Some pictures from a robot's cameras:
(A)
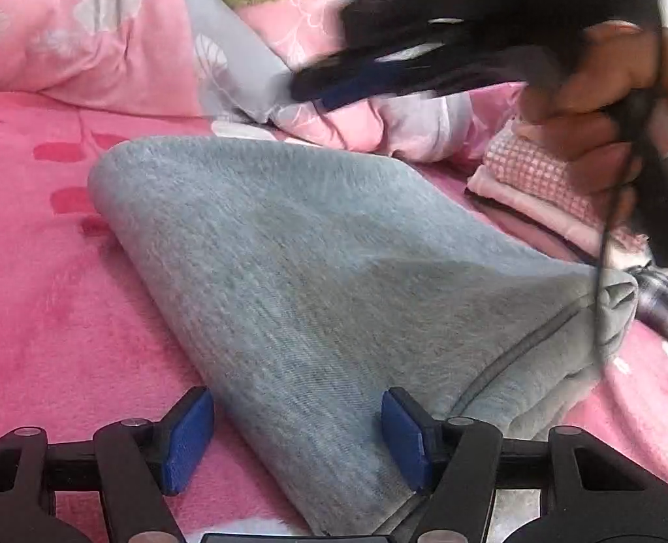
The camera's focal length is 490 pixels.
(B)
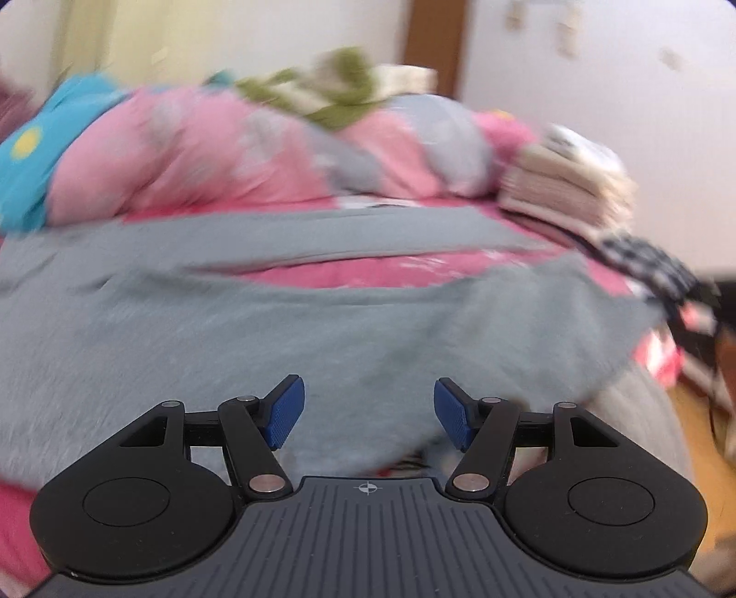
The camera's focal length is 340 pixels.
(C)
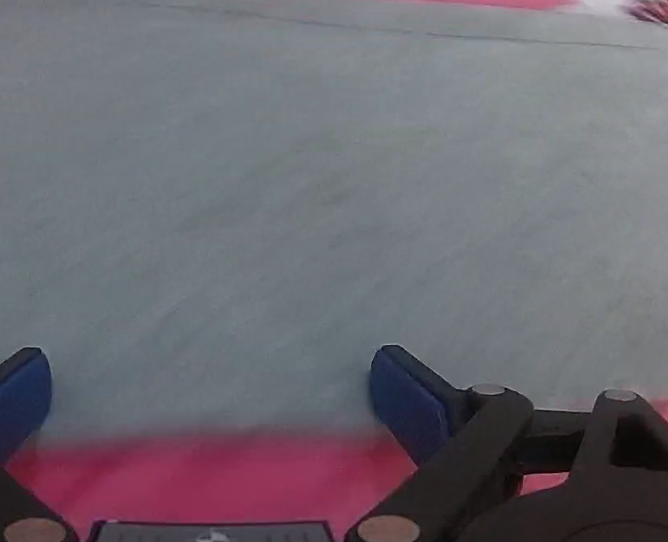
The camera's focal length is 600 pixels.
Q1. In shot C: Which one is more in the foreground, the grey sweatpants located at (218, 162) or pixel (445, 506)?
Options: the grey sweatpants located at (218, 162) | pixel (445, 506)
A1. pixel (445, 506)

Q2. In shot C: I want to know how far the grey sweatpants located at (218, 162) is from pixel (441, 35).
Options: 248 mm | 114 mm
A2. 114 mm

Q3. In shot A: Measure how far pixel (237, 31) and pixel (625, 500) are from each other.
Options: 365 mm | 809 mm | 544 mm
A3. 544 mm

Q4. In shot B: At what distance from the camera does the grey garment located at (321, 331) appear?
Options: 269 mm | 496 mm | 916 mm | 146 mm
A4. 269 mm

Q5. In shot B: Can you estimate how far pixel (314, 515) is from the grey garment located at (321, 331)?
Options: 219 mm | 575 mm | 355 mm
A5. 219 mm

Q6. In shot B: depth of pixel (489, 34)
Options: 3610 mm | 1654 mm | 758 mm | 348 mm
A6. 1654 mm

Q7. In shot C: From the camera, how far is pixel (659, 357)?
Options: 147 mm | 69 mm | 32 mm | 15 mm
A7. 147 mm

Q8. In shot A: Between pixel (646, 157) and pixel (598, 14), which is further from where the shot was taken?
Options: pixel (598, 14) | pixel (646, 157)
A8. pixel (646, 157)

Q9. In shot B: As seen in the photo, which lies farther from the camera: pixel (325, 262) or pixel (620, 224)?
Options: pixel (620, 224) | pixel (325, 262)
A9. pixel (620, 224)

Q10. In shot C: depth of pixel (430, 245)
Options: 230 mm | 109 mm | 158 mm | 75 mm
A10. 158 mm

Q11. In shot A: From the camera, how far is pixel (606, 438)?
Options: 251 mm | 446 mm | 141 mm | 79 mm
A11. 251 mm

